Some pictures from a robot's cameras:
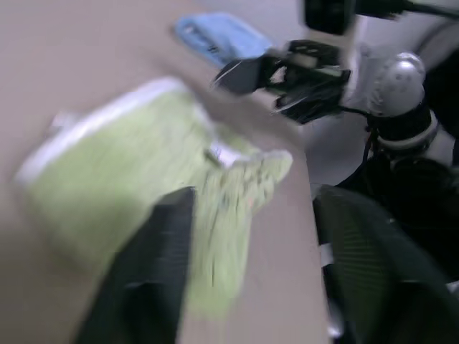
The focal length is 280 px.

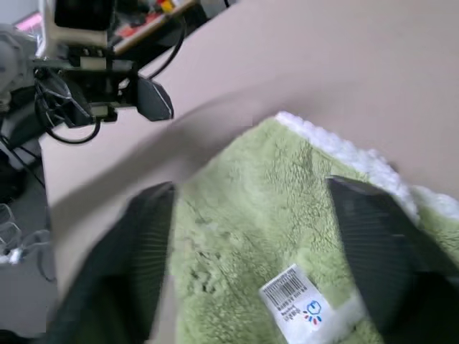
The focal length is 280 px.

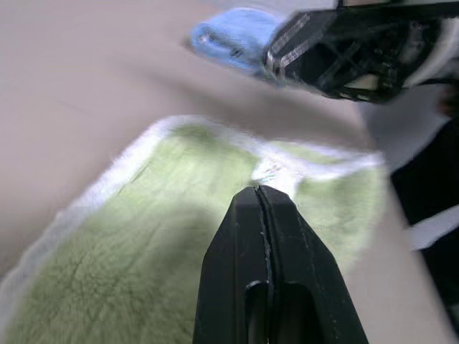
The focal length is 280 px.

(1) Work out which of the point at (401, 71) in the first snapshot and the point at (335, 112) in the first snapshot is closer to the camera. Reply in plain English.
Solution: Going with the point at (335, 112) in the first snapshot.
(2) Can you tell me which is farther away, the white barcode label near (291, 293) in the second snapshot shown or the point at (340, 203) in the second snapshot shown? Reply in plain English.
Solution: The white barcode label near (291, 293) in the second snapshot shown sits farther back.
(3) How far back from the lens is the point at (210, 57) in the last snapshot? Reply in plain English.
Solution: It's 37.6 cm away.
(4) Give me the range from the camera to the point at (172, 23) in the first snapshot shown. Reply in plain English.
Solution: That's 46.7 cm.
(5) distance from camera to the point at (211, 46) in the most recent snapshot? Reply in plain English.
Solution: The depth is 38.0 cm.
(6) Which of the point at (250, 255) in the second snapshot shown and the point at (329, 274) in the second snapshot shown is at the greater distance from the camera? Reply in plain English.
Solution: The point at (250, 255) in the second snapshot shown is further.
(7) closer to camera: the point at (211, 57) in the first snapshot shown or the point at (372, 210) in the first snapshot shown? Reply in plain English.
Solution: The point at (372, 210) in the first snapshot shown is closest.
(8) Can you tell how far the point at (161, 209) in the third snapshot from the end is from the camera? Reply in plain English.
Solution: I'd say 8.2 cm.
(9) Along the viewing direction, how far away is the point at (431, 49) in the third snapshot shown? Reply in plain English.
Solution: I'd say 15.7 cm.
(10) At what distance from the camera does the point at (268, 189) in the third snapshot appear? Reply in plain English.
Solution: That's 8.7 cm.
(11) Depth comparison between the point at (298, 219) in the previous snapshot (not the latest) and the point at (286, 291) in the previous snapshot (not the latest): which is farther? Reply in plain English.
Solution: The point at (298, 219) in the previous snapshot (not the latest) is the farther one.
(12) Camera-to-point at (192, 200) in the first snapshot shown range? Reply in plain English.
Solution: Looks like 10.0 cm.
